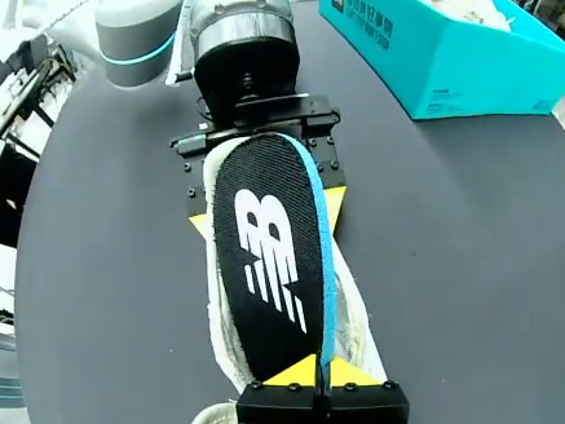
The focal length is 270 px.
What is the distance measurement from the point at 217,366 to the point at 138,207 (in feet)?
0.632

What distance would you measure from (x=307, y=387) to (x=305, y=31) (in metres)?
0.508

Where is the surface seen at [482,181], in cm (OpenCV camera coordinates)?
(21.0, -4.2, 23.3)

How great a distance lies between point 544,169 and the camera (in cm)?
23.0

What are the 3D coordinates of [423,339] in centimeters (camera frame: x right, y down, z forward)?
(11.1, 10.0, 17.8)

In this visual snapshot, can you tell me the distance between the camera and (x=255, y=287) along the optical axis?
123 millimetres

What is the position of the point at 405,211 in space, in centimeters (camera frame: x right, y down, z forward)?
(11.1, -0.3, 23.0)

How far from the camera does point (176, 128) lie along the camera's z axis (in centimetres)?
32.9

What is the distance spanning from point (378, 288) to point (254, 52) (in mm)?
194

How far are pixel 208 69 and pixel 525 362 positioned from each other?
1.135ft

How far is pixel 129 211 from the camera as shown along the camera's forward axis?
282 mm

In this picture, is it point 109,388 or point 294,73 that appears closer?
point 294,73

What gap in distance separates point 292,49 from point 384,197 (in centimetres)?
15.6

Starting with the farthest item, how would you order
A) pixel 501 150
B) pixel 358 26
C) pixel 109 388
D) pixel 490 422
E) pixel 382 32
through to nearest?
pixel 358 26, pixel 382 32, pixel 501 150, pixel 109 388, pixel 490 422

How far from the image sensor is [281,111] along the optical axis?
20.0 cm

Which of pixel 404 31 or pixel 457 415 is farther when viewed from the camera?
pixel 404 31

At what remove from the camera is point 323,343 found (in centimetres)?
10.0

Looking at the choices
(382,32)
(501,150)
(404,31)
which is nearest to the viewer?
(404,31)

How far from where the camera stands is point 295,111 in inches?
7.86

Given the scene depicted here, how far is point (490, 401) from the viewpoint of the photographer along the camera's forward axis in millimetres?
137

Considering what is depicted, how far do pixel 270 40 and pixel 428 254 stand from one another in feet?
0.672

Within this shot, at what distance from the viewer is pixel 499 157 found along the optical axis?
0.804 ft

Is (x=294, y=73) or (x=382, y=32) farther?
(x=382, y=32)
